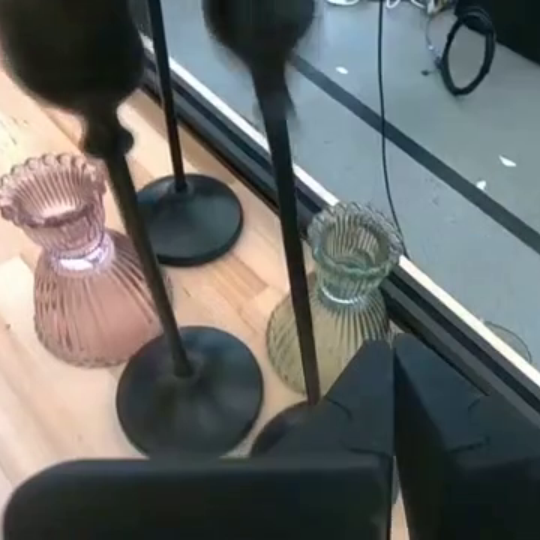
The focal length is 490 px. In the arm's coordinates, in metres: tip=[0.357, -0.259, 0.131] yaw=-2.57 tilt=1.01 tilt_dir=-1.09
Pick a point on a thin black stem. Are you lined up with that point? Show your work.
Thin black stem: at (165, 77)
Spot straight below the gripper: (327, 494)
Offset right in the image ≈ -0.086 m
Offset up in the image ≈ 0.148 m
Image right, in the arm's axes = (cos(yaw), sin(yaw)) = (cos(-2.57), sin(-2.57)) = (-0.841, -0.541)
Image up, in the arm's axes = (-sin(yaw), cos(yaw)) = (0.541, -0.841)
Move = offset right × image right + offset up × image up = -0.086 × (-0.841, -0.541) + 0.148 × (0.541, -0.841) = (0.152, -0.078) m
Target = tip + move = (0.357, -0.259) + (0.152, -0.078) = (0.509, -0.337) m
Length of the move = √(0.152² + (-0.078)²) = 0.171 m
Lined up (within 0.02 m)? 0.171 ≥ 0.02, so no
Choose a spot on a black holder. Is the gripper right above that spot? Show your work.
Black holder: at (189, 204)
Spot straight below the gripper: (327, 494)
Offset right in the image ≈ -0.088 m
Offset up in the image ≈ 0.159 m
Image right, in the arm's axes = (cos(yaw), sin(yaw)) = (cos(-2.57), sin(-2.57)) = (-0.841, -0.541)
Image up, in the arm's axes = (-sin(yaw), cos(yaw)) = (0.541, -0.841)
Move = offset right × image right + offset up × image up = -0.088 × (-0.841, -0.541) + 0.159 × (0.541, -0.841) = (0.160, -0.086) m
Target = tip + move = (0.357, -0.259) + (0.160, -0.086) = (0.517, -0.345) m
Length of the move = √(0.160² + (-0.086)²) = 0.182 m
Lined up (within 0.02 m)? 0.182 ≥ 0.02, so no
